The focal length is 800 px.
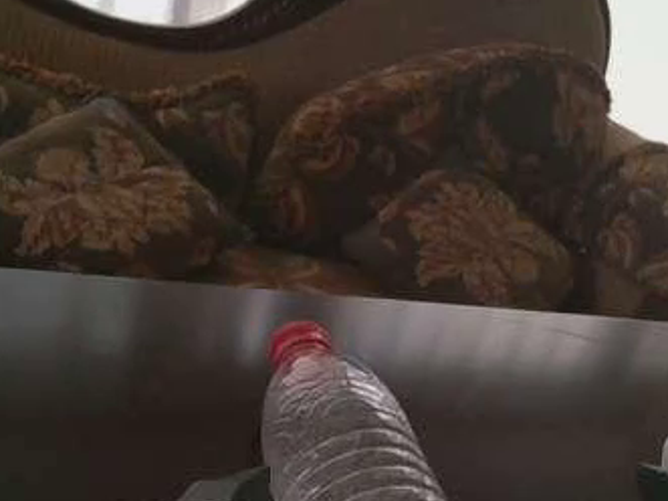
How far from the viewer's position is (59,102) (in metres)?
1.408

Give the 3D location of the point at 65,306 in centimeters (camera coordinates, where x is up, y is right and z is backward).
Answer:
(-3.1, -14.8, -45.7)

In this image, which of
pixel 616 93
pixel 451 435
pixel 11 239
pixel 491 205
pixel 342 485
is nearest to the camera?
pixel 342 485

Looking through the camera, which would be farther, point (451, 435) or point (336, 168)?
point (336, 168)

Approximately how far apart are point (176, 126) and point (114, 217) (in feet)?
0.938

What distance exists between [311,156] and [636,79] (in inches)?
63.34

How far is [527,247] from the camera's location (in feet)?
4.789

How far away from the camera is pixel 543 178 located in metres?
1.605

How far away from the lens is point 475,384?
47.1 cm

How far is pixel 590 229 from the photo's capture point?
5.191 ft

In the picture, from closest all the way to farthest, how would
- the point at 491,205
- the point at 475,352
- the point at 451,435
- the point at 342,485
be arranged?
the point at 342,485 < the point at 451,435 < the point at 475,352 < the point at 491,205

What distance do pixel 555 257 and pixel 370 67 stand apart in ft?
1.775

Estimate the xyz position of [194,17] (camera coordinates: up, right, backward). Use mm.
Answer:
(612, -361, -2181)

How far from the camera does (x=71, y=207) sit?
4.074ft

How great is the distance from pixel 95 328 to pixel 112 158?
0.926 metres

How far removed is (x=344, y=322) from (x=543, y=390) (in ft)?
0.438

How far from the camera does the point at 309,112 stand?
152.2 cm

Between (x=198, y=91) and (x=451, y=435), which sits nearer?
(x=451, y=435)

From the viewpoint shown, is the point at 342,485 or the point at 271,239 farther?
the point at 271,239

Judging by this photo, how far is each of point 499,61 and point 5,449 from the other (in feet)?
4.505

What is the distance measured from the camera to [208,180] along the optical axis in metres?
1.482

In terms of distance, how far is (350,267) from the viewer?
1.459 meters

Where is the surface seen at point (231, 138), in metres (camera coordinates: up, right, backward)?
(0.204, -0.185, -1.502)
